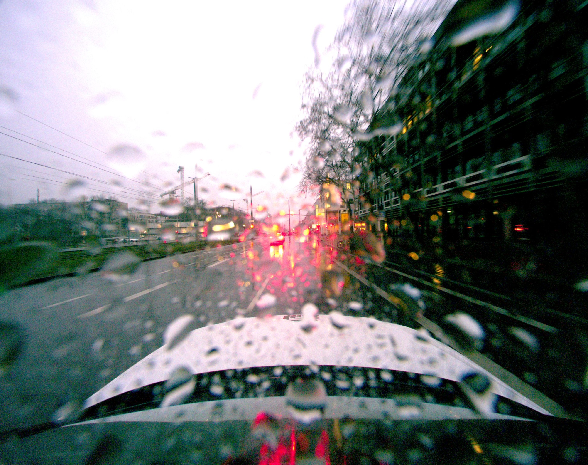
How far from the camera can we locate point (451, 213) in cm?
2633

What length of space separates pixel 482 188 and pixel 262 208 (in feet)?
134

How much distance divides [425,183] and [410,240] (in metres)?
7.31

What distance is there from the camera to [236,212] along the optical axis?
5008 cm

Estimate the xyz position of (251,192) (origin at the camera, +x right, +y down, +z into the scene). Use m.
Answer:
(-10.76, -8.66, 50.23)

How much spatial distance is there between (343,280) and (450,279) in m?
13.3

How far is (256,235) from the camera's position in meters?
51.1

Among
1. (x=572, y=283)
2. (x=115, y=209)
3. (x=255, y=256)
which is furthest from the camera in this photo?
(x=255, y=256)

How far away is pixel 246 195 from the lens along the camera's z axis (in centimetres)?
5002

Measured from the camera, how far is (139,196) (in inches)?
598

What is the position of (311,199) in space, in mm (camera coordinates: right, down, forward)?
(3091, -7308, 50999)

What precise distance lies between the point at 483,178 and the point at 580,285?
42.6 feet

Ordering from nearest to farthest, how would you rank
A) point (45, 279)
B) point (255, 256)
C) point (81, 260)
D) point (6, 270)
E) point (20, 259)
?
point (45, 279)
point (6, 270)
point (81, 260)
point (20, 259)
point (255, 256)

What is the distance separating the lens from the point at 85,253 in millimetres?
18705

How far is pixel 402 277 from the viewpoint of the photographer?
24.4 ft

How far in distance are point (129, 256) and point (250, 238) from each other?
36.2m

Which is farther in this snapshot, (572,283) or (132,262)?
(132,262)

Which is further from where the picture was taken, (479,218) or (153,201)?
(479,218)

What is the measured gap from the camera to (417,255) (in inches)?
486

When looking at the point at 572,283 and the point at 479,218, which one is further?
the point at 479,218

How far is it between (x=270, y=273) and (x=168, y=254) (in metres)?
10.4

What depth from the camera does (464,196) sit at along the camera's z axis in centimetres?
1732

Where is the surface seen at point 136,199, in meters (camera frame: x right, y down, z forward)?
(-11.12, -2.15, 15.18)
